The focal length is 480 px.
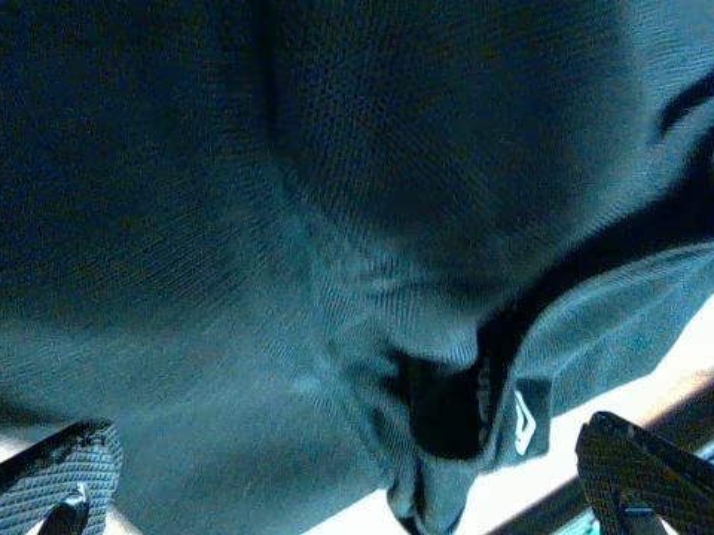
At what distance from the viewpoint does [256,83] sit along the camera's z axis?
8.1 cm

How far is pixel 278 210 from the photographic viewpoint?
97 millimetres

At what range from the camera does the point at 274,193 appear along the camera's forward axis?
0.309 ft

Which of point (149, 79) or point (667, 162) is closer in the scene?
point (149, 79)

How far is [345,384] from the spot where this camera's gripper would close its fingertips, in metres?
0.040

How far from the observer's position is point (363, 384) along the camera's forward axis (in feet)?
0.452

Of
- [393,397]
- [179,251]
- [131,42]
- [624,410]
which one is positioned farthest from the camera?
[624,410]

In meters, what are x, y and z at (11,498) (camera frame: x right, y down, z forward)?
(-0.048, 0.032, 0.066)

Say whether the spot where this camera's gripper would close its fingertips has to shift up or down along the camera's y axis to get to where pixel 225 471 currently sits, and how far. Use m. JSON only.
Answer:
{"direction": "down", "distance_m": 0.023}

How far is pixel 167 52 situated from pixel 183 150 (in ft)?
0.051

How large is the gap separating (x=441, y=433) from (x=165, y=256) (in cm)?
9.1

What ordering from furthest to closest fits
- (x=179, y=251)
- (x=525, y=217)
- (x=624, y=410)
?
(x=624, y=410) > (x=525, y=217) > (x=179, y=251)

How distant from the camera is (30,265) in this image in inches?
3.13

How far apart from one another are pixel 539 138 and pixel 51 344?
0.362 ft

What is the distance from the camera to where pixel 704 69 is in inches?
5.11

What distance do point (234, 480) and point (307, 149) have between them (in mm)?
99

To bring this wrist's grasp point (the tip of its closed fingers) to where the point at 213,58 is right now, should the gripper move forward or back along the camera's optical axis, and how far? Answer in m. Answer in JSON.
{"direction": "back", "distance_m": 0.020}

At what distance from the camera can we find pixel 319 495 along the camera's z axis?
0.157m

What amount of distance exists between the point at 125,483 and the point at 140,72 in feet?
0.329

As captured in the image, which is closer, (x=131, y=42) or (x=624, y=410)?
(x=131, y=42)

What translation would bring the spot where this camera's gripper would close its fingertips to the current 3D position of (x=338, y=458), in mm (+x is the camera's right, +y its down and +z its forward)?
(-4, 27, 58)

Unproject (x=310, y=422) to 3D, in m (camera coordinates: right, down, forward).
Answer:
(-0.014, 0.045, 0.139)

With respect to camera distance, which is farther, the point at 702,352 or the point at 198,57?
the point at 702,352

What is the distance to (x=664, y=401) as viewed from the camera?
0.339 meters

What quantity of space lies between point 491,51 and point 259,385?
0.092 meters

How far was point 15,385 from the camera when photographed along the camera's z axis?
8.9cm

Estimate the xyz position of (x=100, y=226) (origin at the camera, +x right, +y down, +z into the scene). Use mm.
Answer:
(-44, -7, 82)
